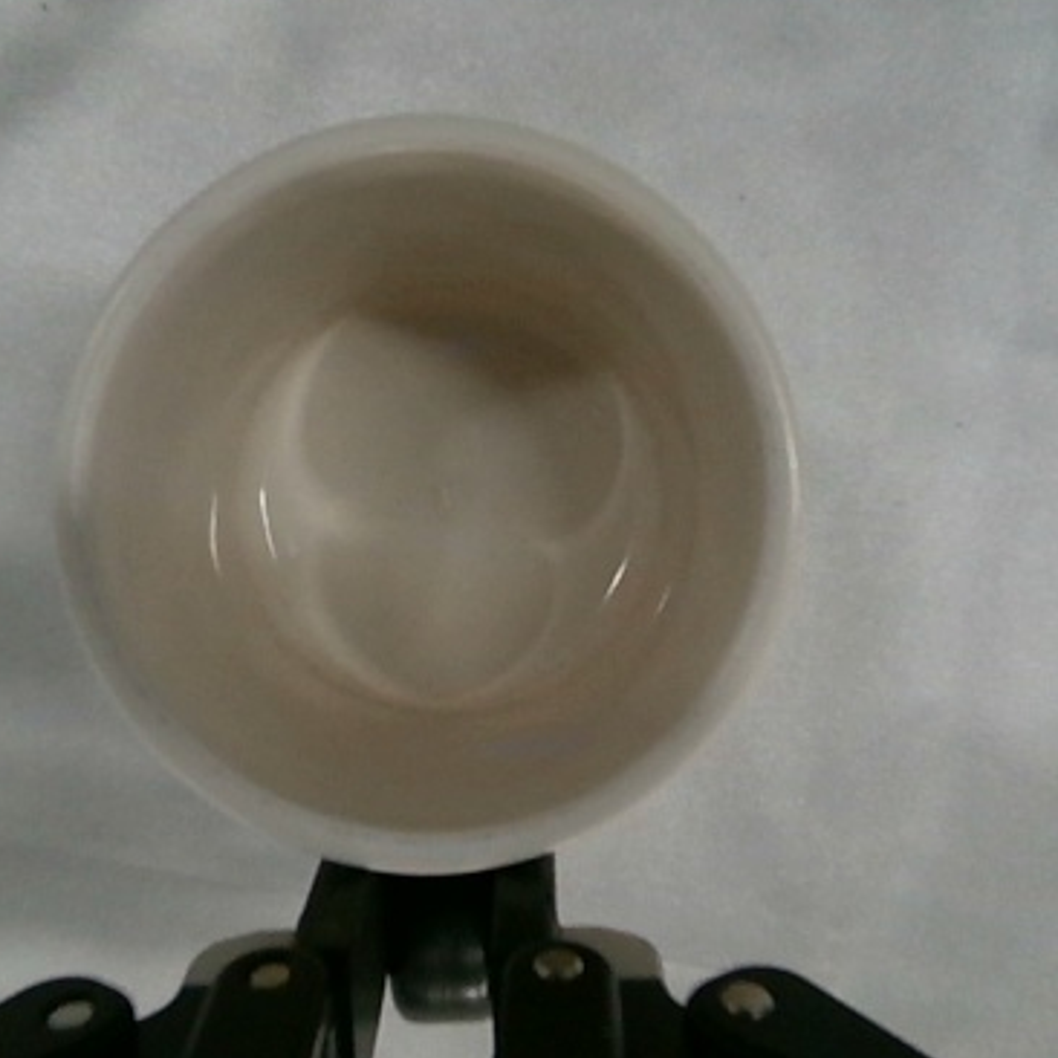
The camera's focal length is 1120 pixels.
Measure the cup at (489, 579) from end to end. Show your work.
Actual span ≈ 11.2 cm
Endpoints: (210, 188), (642, 792)
Apparent span = √((642 − 210)² + (792 − 188)²) = 743 px
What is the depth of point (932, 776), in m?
0.237
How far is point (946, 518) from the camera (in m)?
0.240
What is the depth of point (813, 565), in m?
0.240
